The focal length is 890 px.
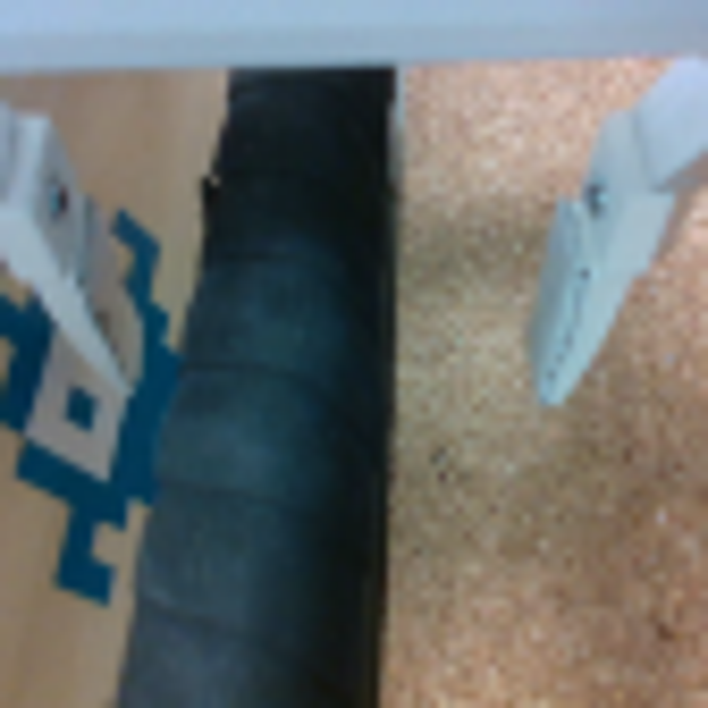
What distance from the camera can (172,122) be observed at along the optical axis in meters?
0.239

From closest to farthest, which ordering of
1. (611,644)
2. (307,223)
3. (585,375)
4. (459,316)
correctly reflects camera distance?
(307,223)
(611,644)
(585,375)
(459,316)

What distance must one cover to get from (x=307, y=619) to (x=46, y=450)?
0.093 meters

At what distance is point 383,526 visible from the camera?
27.7cm

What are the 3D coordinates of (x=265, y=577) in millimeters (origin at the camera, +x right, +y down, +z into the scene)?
(-11, 26, 105)

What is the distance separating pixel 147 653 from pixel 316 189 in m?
0.070

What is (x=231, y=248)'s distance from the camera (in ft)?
0.435

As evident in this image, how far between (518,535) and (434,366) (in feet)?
0.219

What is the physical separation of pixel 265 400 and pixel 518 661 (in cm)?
15.7

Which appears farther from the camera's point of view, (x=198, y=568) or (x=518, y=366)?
(x=518, y=366)

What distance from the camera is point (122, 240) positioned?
21.1 cm

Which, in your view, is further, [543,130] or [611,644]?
[543,130]

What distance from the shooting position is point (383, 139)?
0.153 metres

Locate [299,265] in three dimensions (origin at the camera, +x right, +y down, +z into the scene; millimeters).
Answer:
(-9, -13, 128)

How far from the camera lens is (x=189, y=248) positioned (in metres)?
0.235

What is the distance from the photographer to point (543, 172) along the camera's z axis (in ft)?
1.044

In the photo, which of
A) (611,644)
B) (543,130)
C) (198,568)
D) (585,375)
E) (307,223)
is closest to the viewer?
(198,568)

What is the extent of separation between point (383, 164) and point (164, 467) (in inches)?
2.58

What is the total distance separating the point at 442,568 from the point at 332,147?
0.159 meters

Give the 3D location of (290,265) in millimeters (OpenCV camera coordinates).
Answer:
(-10, -13, 128)

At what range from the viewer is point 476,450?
0.277 metres

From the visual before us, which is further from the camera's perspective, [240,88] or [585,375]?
[585,375]

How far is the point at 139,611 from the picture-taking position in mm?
109
